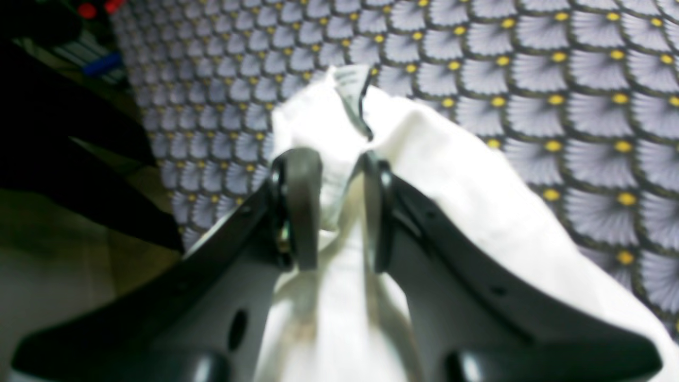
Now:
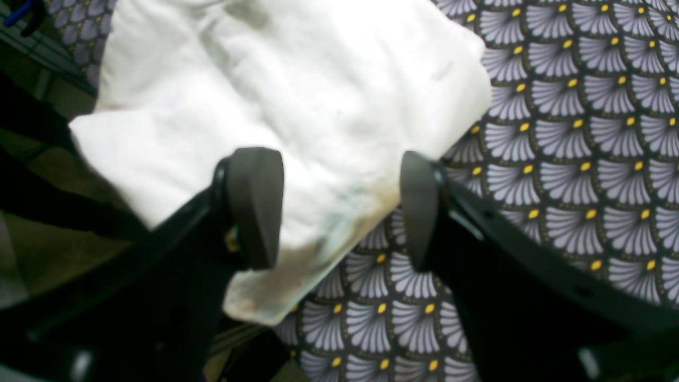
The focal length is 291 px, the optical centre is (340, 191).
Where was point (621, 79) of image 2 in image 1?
out of view
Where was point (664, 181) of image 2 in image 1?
out of view
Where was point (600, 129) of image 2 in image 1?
out of view
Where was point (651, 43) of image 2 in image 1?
out of view
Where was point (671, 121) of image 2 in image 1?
out of view
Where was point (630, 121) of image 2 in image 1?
out of view
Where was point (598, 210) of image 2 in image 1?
out of view
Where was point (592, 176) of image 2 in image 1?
out of view
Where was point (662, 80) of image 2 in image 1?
out of view
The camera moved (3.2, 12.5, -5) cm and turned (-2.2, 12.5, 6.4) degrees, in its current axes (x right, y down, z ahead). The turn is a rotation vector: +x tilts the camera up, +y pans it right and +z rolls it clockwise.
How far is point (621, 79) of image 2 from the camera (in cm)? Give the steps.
Match in image 1: out of view, so can't triangulate
Depth ≈ 16.9 cm
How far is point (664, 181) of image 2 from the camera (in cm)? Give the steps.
Match in image 1: out of view, so can't triangulate
Depth ≈ 15.4 cm
